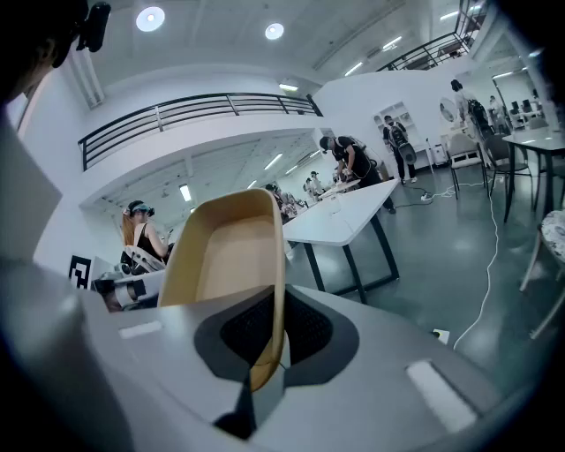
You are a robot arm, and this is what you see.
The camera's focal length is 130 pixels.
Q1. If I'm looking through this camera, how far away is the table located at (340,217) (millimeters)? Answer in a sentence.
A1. In camera coordinates, the table located at (340,217) has a depth of 596 mm.

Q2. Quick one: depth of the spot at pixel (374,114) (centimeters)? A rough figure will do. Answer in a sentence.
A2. In camera coordinates, the spot at pixel (374,114) has a depth of 258 cm.

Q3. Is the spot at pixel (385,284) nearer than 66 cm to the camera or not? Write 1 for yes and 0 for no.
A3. 0

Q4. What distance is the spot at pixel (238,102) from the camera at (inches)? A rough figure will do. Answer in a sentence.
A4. The distance from the camera to the spot at pixel (238,102) is 94 in.

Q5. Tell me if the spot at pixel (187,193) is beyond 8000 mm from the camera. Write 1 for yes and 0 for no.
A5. 0

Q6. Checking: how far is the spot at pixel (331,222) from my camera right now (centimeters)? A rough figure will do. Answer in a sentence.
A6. Relative to the camera, the spot at pixel (331,222) sits at a depth of 60 cm.

